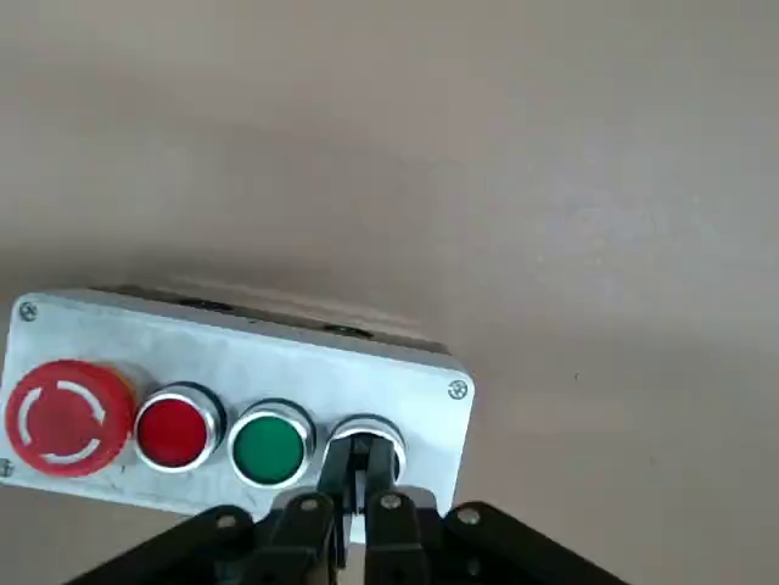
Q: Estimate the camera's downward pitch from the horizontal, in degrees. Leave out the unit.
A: 85
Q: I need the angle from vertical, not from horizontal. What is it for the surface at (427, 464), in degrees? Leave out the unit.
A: 87
